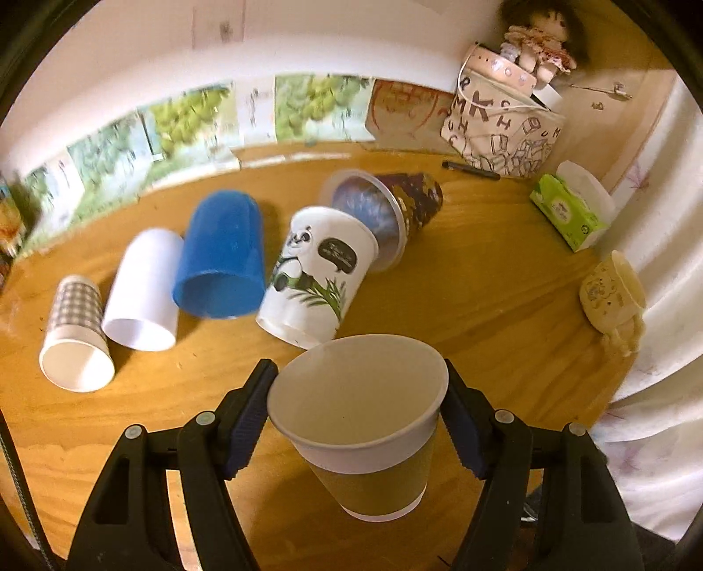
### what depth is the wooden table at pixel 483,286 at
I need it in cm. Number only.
26.2

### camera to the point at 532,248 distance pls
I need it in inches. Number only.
12.4

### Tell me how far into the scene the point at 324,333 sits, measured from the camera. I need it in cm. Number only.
16.9

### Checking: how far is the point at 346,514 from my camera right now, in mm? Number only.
139

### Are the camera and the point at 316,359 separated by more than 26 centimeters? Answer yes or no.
no

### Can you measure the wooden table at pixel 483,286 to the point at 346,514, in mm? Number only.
246

